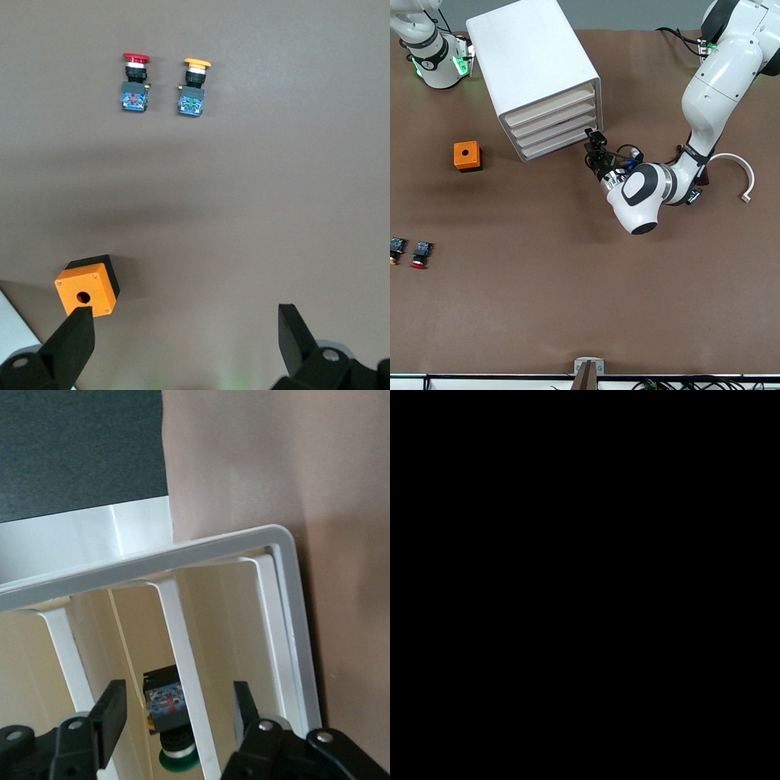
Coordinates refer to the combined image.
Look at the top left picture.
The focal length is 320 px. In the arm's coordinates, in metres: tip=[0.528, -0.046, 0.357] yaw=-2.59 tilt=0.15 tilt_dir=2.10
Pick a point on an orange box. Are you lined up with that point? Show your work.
Orange box: at (89, 286)
Going straight down, the gripper lands at: (198, 175)
Gap right in the image ≈ -0.174 m
Gap up in the image ≈ -0.161 m
Image right, in the arm's axes = (cos(yaw), sin(yaw)) = (cos(-2.59), sin(-2.59)) = (-0.852, -0.524)
Image up, in the arm's axes = (-sin(yaw), cos(yaw)) = (0.524, -0.852)
Move = gap right * image right + gap up * image up = -0.174 * (-0.852, -0.524) + (-0.161) * (0.524, -0.852) = (0.064, 0.228) m
Target = tip + move = (0.528, -0.046) + (0.064, 0.228) = (0.592, 0.182) m
Distance to move = sqrt(0.064^2 + 0.228^2) = 0.237 m
Lined up (within 0.02 m)? 0.237 >= 0.02, so no
